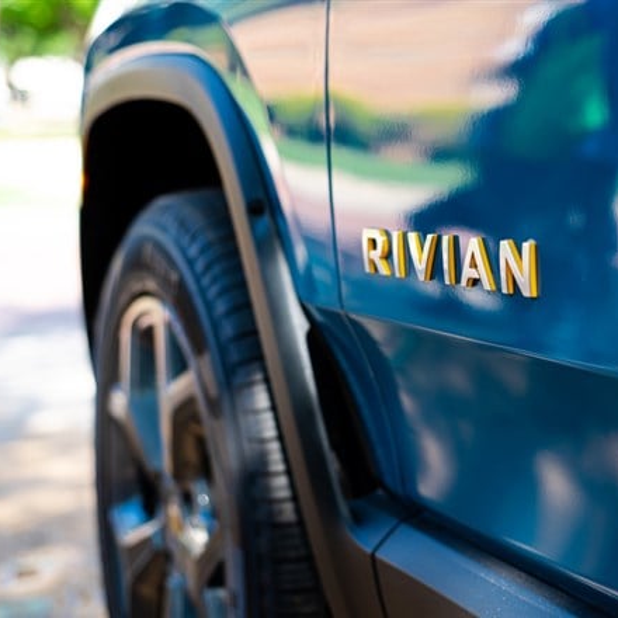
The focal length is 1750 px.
Query: Which object lies further away from the lens, the wheel spoke at [141, 382] or point [337, 492]?
Result: the wheel spoke at [141, 382]
Query: Which object lies further away from the lens, point [254, 337] or the rivian badge at [454, 266]?
Result: point [254, 337]
Query: From point [437, 299], how far is the wheel spoke at [141, 382]? A rough figure will do.
Result: about 2ft
Query: How far into the scene is point [437, 299], counting from the camera? A rough figure will do.
Result: about 5ft
Query: Can you tell how far point [299, 231] is from the camera? A rough figure will do.
Result: about 6ft
Query: How much distance lies between point [299, 231] and the rivian badge at [454, 266], point to point? A rough figure will do.
Result: about 1ft
